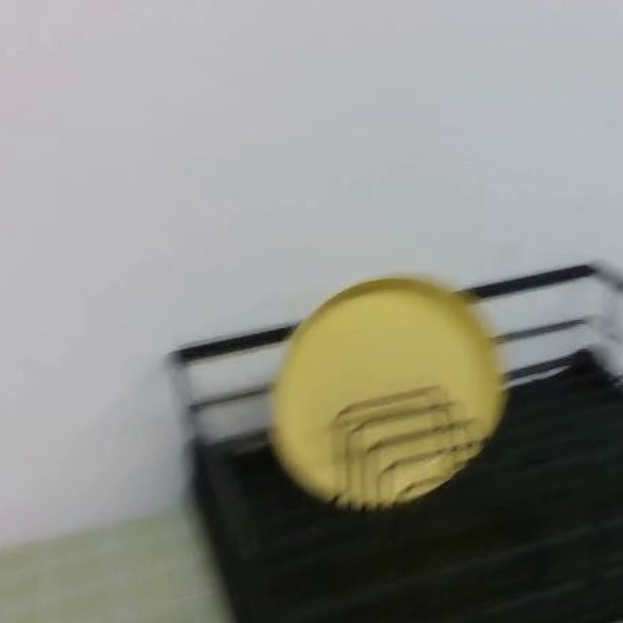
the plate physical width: 19.6cm
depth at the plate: 69.4cm
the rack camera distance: 84.5cm
